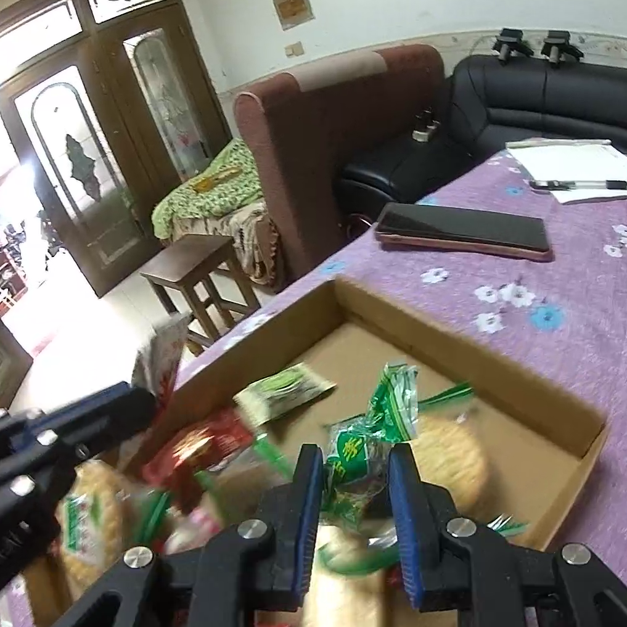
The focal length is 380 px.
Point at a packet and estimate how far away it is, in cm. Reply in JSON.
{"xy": [280, 393], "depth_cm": 22.1}
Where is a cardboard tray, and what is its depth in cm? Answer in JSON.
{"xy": [540, 434], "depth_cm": 18.4}
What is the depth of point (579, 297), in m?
0.247
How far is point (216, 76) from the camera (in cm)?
235.0
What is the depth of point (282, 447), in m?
0.217
